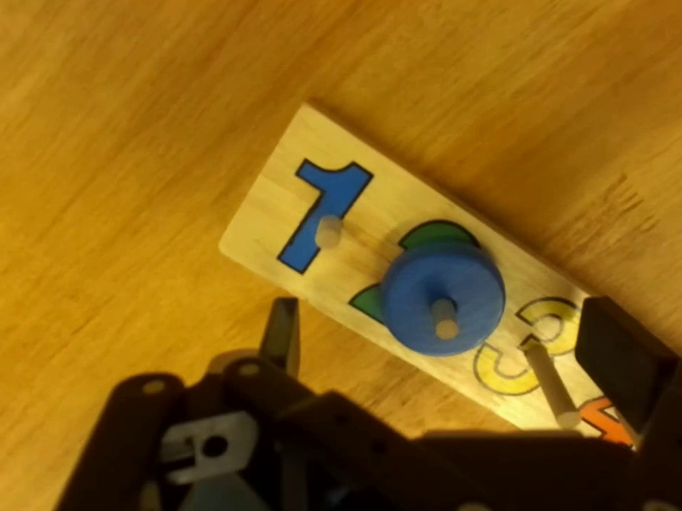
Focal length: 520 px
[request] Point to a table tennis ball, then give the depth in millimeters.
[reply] No table tennis ball visible
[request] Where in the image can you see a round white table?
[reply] Round white table not visible
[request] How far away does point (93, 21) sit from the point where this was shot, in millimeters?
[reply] 147 millimeters
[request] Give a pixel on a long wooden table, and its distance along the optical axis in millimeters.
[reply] (68, 178), 166 millimeters
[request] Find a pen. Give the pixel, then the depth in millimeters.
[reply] No pen in this image
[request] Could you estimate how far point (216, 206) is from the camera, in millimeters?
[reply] 168 millimeters
